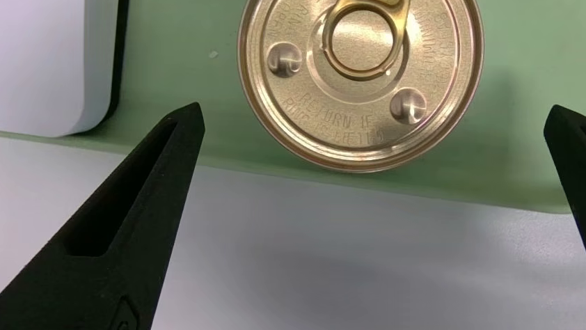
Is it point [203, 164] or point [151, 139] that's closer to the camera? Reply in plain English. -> Comparing point [203, 164] and point [151, 139], the smaller distance from the camera belongs to point [151, 139].
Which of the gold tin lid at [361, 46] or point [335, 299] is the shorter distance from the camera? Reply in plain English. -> In the comparison between the gold tin lid at [361, 46] and point [335, 299], the closer to the camera is the gold tin lid at [361, 46].
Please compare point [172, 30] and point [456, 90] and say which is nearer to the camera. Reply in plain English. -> Between point [172, 30] and point [456, 90], the one closer to the camera is point [456, 90].
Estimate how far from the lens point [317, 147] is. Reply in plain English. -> The estimated depth of point [317, 147] from the camera is 0.121 metres.
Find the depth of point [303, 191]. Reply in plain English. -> The estimated depth of point [303, 191] from the camera is 0.164 metres.
